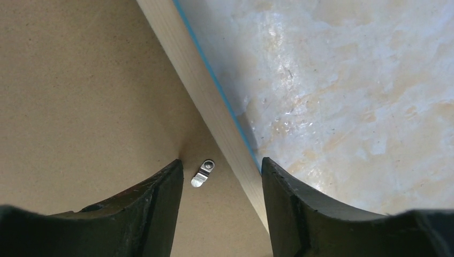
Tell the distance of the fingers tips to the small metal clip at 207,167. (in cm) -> It's 1.2 cm.
